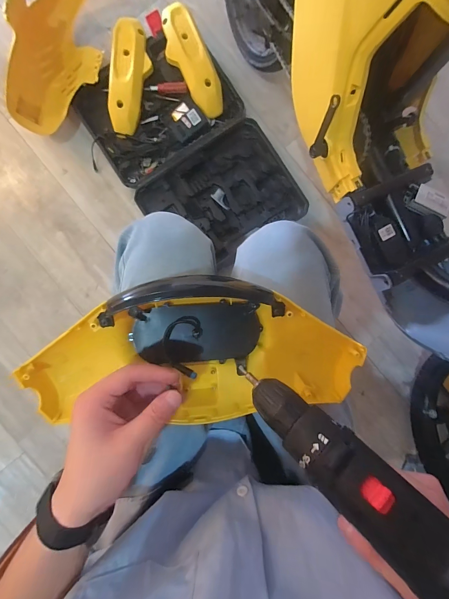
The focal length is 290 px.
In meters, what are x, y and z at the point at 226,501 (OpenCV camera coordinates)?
(0.002, 0.217, 0.307)

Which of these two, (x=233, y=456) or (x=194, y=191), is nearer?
(x=233, y=456)

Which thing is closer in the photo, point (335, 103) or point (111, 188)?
point (335, 103)

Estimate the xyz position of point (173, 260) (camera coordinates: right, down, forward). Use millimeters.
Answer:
(-65, -50, 367)

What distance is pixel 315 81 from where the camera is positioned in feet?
1.791

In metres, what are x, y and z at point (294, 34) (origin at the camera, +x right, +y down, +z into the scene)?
(0.133, -0.503, 0.542)

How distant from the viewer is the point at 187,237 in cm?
37.7

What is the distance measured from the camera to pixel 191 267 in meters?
0.373

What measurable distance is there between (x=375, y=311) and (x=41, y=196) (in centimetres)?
105.2

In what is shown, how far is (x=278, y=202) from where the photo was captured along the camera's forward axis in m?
0.850

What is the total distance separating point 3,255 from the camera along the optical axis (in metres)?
0.848

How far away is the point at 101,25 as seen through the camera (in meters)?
0.840

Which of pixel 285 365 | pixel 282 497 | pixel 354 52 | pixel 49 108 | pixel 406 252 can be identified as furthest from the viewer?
pixel 49 108

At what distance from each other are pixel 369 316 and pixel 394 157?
42.1 cm

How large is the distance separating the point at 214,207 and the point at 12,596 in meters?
0.812

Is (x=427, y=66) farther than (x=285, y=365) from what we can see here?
Yes

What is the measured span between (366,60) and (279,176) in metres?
0.385

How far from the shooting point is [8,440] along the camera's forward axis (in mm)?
881

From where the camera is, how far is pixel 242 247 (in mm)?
413

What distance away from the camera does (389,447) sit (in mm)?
898

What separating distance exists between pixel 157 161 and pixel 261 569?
2.980 feet

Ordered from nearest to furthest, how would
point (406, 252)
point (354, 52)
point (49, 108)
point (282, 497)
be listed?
1. point (282, 497)
2. point (354, 52)
3. point (406, 252)
4. point (49, 108)

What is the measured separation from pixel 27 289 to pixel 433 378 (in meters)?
1.206
